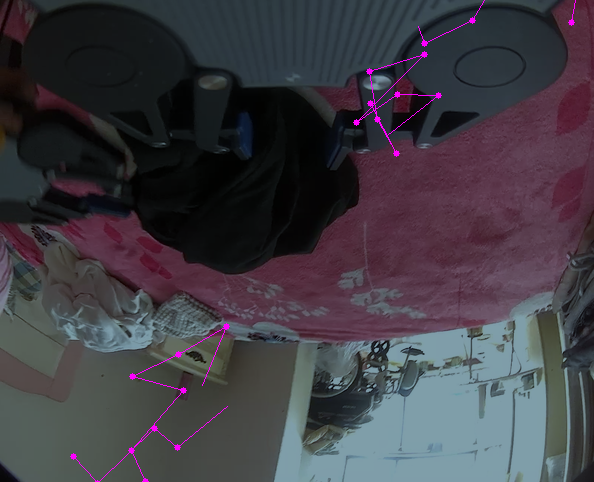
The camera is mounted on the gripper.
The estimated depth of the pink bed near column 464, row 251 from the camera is 0.289 meters.
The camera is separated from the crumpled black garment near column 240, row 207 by 0.172 meters.
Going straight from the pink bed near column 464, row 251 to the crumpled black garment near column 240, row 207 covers 0.263 meters.
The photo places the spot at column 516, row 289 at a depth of 0.331 meters.
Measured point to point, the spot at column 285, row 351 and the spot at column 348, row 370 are 0.484 meters apart.
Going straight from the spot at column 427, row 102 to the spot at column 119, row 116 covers 0.098 meters.
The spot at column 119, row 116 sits 0.071 meters from the camera.
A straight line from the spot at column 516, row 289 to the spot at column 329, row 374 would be 1.675 meters long.
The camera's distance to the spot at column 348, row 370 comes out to 1.722 meters.
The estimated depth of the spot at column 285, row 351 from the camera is 1.592 meters.
